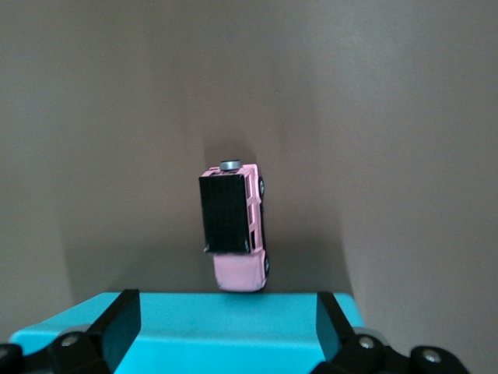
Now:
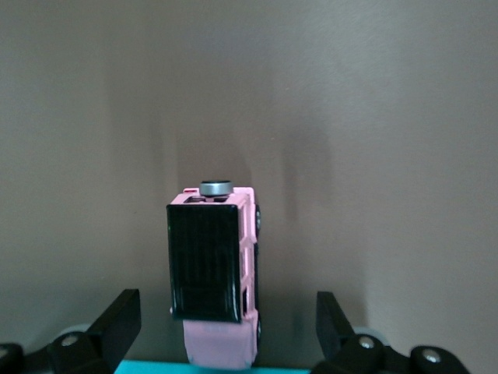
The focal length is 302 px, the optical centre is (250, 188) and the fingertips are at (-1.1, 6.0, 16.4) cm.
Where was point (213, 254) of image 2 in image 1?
[230, 208]
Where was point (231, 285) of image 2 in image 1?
[242, 228]
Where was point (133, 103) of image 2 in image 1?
[171, 106]
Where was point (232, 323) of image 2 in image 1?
[245, 256]
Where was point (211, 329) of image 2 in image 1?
[232, 261]
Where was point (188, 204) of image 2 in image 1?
[212, 176]
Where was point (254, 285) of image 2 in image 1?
[260, 231]
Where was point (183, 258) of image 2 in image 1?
[211, 211]
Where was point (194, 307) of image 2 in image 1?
[219, 243]
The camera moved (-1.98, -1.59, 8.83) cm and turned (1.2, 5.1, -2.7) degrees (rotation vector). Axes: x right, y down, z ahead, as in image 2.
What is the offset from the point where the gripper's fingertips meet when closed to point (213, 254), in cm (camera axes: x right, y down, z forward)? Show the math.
Match in image 1: (230, 208)
Lens distortion: small
Corrected for the turn = (230, 208) rotated by (-1.2, -5.1, 2.7) degrees = (202, 213)
Shift in y = 213 - 254 = -41 px
Pixels from centre = 213 - 188 = 25 px
Depth = (focal length * move down - pixels from centre * move ahead) / shift = (302 * (-1.59) - 25 * 8.83) / (-41) = (-480.18 - 220.75) / (-41) = -700.93 / (-41) = 17.1 cm
Right of the camera = (x - centre x) * depth / focal length = (213 - 250) * 17.1 / 302 = -2.1 cm
Down from the camera = (y - centre y) * depth / focal length = (254 - 188) * 17.1 / 302 = 3.7 cm
Offset = (right, down, depth) - fingertips = (-2.1, 3.7, 17.1) - (-1.1, 6.0, 16.4) = (-1.0, -2.3, 0.7) cm
Between the fingers? no
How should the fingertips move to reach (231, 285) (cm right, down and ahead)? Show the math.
Match in image 1: (242, 228)
Lens distortion: small
Corrected for the turn = (242, 228) rotated by (-1.2, -5.1, 2.7) degrees = (213, 234)
Shift in y = 234 - 285 = -51 px
Pixels from centre = 234 - 188 = 46 px
Depth = (focal length * move down - pixels from centre * move ahead) / shift = (302 * (-1.59) - 46 * 8.83) / (-51) = (-480.18 - 406.18) / (-51) = -886.36 / (-51) = 17.4 cm
Right of the camera = (x - centre x) * depth / focal length = (231 - 250) * 17.4 / 302 = -1.1 cm
Down from the camera = (y - centre y) * depth / focal length = (285 - 188) * 17.4 / 302 = 5.6 cm
Offset = (right, down, depth) - fingertips = (-1.1, 5.6, 17.4) - (-1.1, 6.0, 16.4) = (0.0, -0.4, 1.0) cm
Between the fingers? maybe
